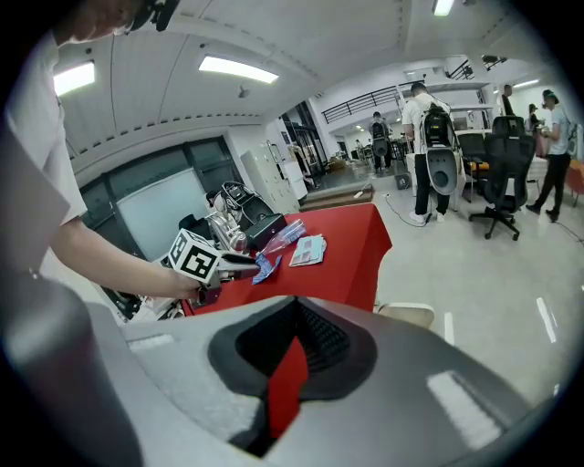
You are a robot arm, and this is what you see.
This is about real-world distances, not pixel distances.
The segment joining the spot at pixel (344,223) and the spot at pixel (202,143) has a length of 3.6 m.
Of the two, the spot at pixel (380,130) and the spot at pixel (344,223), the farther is the spot at pixel (380,130).
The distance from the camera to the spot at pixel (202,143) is 2.5 m.
